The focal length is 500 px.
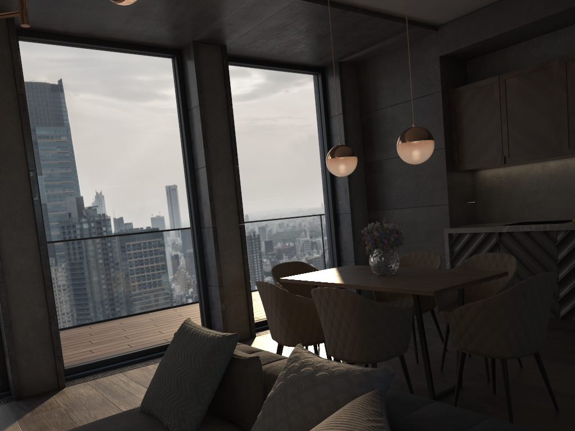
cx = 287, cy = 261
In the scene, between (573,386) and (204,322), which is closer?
(573,386)

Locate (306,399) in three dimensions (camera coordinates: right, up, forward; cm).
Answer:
(7, -47, 170)

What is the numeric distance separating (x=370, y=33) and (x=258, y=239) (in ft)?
8.05

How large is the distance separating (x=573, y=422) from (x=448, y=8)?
12.6 ft

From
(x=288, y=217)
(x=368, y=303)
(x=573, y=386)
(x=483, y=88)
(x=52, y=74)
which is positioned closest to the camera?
(x=368, y=303)

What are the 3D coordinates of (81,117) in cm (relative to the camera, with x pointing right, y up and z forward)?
(-186, 129, 447)

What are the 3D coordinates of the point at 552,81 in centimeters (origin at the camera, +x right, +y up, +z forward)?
(238, 162, 447)

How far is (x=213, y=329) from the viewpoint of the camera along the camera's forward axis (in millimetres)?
5225

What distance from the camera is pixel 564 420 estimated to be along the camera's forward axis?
2.74m

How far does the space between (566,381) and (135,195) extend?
3.90 m

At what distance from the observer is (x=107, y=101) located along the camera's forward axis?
4.60m

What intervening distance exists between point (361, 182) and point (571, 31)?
2.61 metres

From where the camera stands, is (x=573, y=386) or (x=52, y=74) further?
(x=52, y=74)

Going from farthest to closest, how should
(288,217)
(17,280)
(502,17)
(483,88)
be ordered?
(288,217)
(483,88)
(502,17)
(17,280)

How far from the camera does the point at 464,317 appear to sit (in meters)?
2.74

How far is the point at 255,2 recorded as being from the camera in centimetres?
405

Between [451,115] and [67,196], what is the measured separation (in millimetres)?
3948

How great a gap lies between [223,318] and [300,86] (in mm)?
2935

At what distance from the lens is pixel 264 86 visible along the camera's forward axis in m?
5.63

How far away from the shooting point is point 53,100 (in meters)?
4.32

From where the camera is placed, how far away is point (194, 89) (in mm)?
4870

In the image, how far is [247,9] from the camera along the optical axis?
4.18 metres
